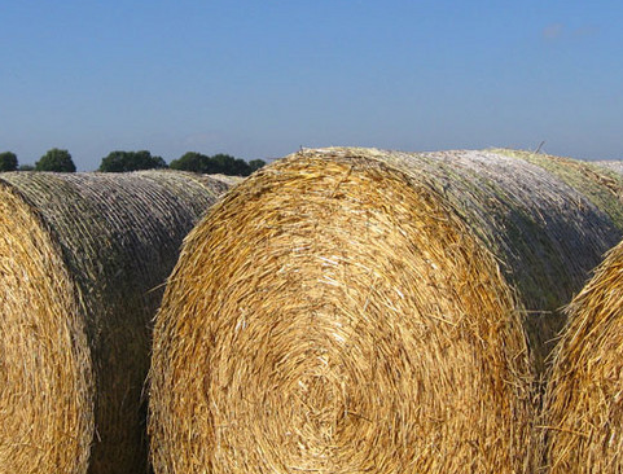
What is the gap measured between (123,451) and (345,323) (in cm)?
160

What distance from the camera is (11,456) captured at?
17.9 feet

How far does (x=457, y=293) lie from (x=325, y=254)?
688 millimetres

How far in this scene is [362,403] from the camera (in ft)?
14.1

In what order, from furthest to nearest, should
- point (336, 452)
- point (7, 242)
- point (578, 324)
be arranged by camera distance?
1. point (7, 242)
2. point (336, 452)
3. point (578, 324)

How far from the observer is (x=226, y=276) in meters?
4.74

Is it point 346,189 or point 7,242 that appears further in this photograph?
point 7,242

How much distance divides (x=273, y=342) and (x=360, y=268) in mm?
602

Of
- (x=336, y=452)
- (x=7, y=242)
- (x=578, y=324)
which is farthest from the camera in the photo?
(x=7, y=242)

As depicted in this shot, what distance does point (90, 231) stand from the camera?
207 inches

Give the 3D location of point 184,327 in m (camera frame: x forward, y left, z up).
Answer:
(4.88, 0.62, -0.43)

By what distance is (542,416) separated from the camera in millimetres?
3798

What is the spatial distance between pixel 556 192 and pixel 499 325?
1200 mm

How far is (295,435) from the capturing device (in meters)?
4.52

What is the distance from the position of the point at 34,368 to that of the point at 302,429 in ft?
5.42

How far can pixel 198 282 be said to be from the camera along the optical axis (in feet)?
15.8

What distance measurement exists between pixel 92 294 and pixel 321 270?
1328mm

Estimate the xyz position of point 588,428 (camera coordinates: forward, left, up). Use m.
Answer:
(3.71, -1.00, -0.69)

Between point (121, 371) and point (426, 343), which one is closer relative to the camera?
point (426, 343)

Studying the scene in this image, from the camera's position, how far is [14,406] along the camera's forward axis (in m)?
5.43

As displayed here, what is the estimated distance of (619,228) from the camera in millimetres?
5015

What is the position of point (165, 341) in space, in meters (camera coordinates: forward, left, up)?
(4.94, 0.72, -0.51)

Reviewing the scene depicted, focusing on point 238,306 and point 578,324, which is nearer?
point 578,324
